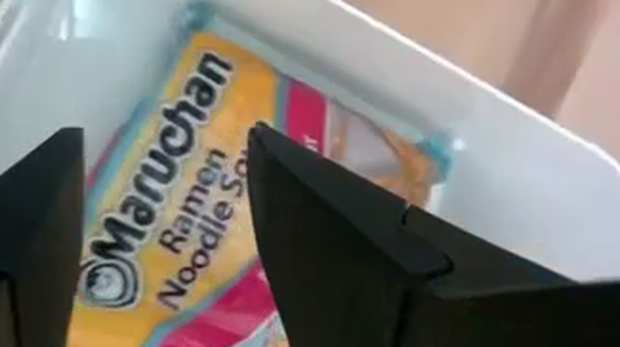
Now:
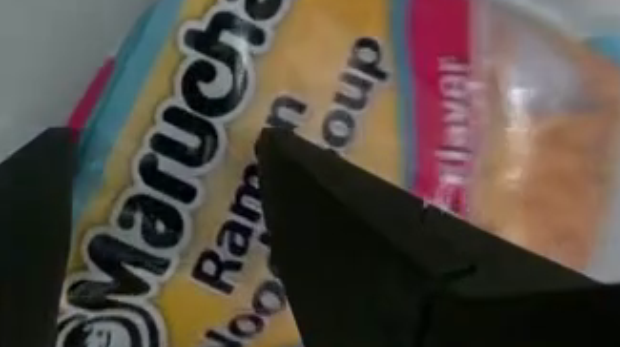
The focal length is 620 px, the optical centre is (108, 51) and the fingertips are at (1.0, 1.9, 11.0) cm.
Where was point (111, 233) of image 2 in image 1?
[115, 216]
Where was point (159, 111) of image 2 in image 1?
[146, 150]
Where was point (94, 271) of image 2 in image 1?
[105, 235]
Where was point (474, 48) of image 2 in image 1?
[327, 131]
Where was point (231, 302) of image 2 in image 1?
[179, 260]
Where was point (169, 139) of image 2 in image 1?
[151, 166]
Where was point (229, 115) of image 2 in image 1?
[184, 156]
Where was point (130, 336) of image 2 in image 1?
[122, 278]
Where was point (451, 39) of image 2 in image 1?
[312, 125]
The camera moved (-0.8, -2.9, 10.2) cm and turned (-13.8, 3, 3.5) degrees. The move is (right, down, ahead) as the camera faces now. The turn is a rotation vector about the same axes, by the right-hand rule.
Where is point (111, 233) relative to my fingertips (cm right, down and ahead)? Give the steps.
Same point in image 1: (115, 216)
Lens distortion: small
Corrected for the turn = (115, 216) rotated by (13.8, -3, -3.5) degrees = (88, 63)
Parallax in y = 63 - 233 = -170 px
Pixels from centre = 63 - 51 = 12 px
Depth = (focal length · move down - pixels from centre · move ahead) / parallax = (620 · (-2.9) - 12 · 10.2) / (-170) = (-1798 - 122.4) / (-170) = -1920.4 / (-170) = 11.3 cm
Right of the camera = (x - centre x) · depth / focal length = (111 - 108) · 11.3 / 620 = 0.1 cm
Down from the camera = (y - centre y) · depth / focal length = (233 - 51) · 11.3 / 620 = 3.3 cm
Offset = (right, down, depth) - fingertips = (0.1, 3.3, 11.3) - (1.0, 1.9, 11.0) = (-0.9, 1.4, 0.3) cm
Would closing now pinch that exact spot? maybe
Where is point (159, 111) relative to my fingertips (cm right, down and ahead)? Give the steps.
Same point in image 1: (146, 150)
Lens distortion: small
Corrected for the turn = (146, 150) rotated by (13.8, -3, -3.5) degrees = (115, -2)
Parallax in y = -2 - 111 = -113 px
Pixels from centre = -2 - 51 = -53 px
Depth = (focal length · move down - pixels from centre · move ahead) / parallax = (620 · (-2.9) - (-53) · 10.2) / (-113) = (-1798 - (-540.6)) / (-113) = -1257.4 / (-113) = 11.1 cm
Right of the camera = (x - centre x) · depth / focal length = (159 - 108) · 11.1 / 620 = 0.9 cm
Down from the camera = (y - centre y) · depth / focal length = (111 - 51) · 11.1 / 620 = 1.1 cm
Offset = (right, down, depth) - fingertips = (0.9, 1.1, 11.1) - (1.0, 1.9, 11.0) = (-0.1, -0.8, 0.1) cm
Would closing now pinch that exact spot? maybe
